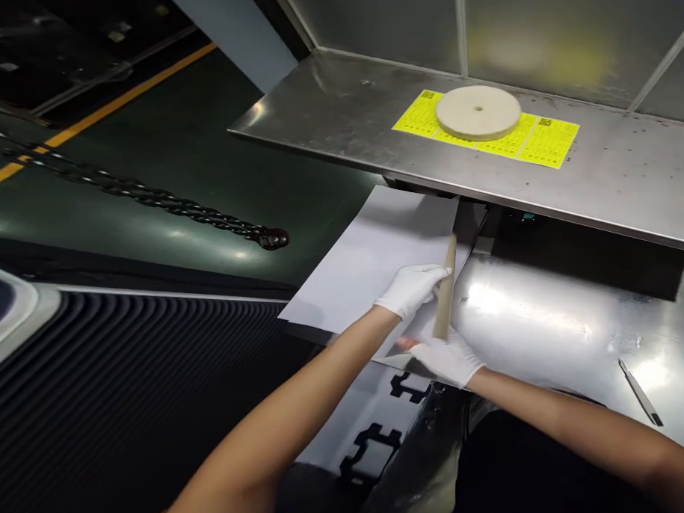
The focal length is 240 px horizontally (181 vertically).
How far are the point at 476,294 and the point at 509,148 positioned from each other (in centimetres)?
45.1

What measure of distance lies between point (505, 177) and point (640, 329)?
1.987 feet

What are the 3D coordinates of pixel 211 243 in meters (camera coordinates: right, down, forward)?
(-0.736, -0.119, 2.312)

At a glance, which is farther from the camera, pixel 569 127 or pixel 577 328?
pixel 577 328

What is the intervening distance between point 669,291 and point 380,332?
27.90 inches

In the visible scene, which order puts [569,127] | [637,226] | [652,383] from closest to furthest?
1. [637,226]
2. [569,127]
3. [652,383]

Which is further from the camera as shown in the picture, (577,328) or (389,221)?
(389,221)

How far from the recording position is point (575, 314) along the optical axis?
41.2cm

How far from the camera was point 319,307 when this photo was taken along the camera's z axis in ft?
2.248

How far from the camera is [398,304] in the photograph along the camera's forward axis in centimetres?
35.8

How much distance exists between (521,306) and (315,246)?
59.55 inches

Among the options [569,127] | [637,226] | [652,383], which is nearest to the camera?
[637,226]

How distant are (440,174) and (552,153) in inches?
5.11

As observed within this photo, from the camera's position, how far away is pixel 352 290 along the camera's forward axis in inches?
26.06

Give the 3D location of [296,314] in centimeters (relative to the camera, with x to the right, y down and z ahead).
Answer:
(-8.9, 17.3, 70.3)

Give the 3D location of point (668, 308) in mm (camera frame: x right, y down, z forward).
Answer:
(721, 182, 302)

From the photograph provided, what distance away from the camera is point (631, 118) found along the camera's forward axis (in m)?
0.162

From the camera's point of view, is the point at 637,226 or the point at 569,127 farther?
the point at 569,127

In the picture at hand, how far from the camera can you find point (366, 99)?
33.4cm

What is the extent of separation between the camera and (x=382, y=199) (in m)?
0.705

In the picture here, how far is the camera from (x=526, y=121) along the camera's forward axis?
0.224m

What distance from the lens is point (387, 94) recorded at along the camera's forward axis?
0.323 meters

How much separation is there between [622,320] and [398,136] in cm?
67.4
